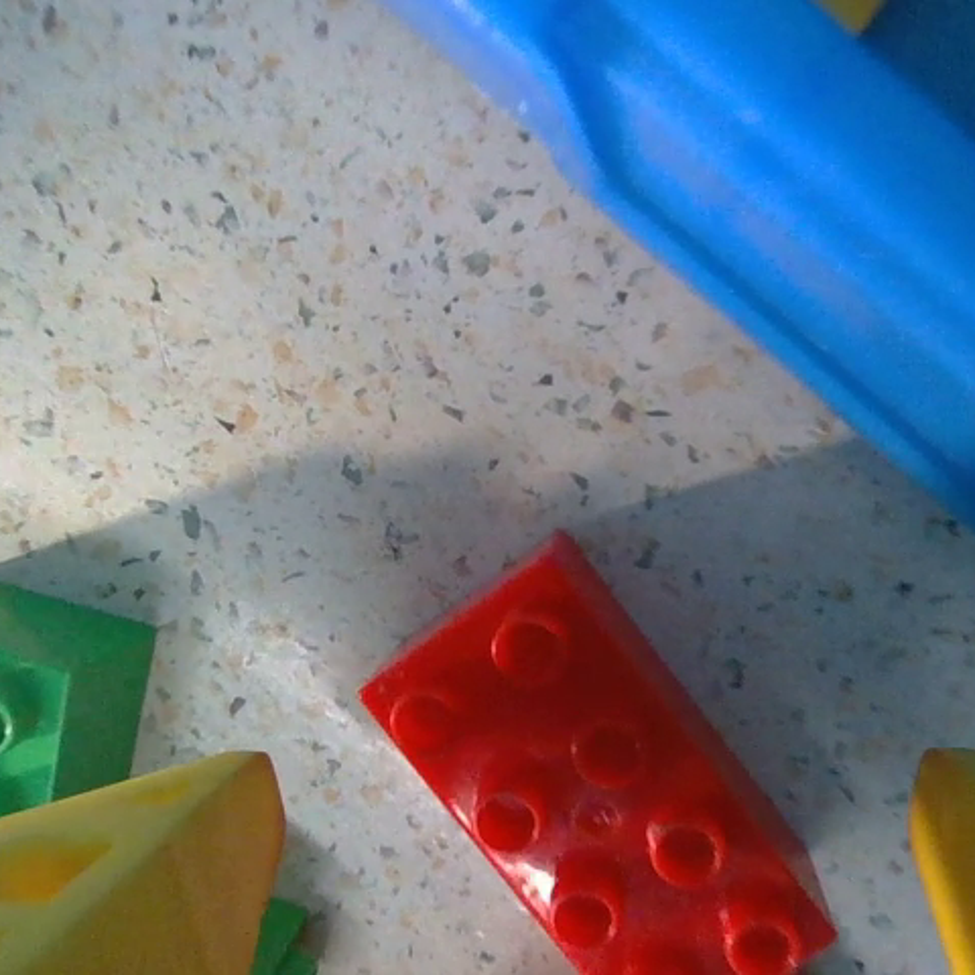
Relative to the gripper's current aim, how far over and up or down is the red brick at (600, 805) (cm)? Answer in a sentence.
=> Along its own axes, the gripper should go toward the red brick at (600, 805) by 0.1 centimeters right and 0.8 centimeters down.
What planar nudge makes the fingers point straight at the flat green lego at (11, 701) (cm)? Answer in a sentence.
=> Aligning the claw with the flat green lego at (11, 701) in the end effector's frame takes 7.6 centimeters left and 0.3 centimeters up.
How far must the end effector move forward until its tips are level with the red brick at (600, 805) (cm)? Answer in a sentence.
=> The approach depth from the fingertips to the red brick at (600, 805) is about 0.5 centimeters.
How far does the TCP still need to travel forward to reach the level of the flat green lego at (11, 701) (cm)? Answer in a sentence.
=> The approach-axis offset between the TCP and the flat green lego at (11, 701) is 1.2 centimeters.
